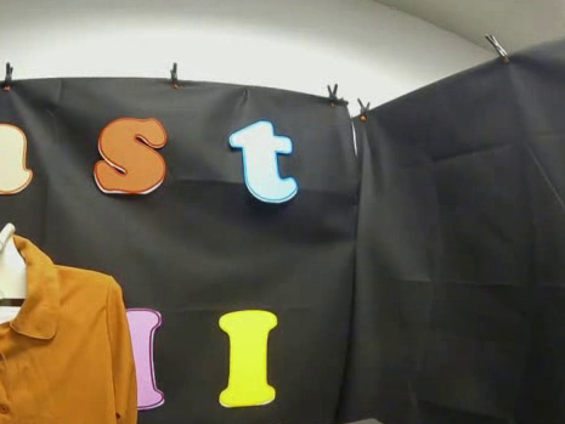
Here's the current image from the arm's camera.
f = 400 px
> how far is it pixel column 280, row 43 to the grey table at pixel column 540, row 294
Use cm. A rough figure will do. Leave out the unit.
Not in view
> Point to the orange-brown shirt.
column 5, row 386
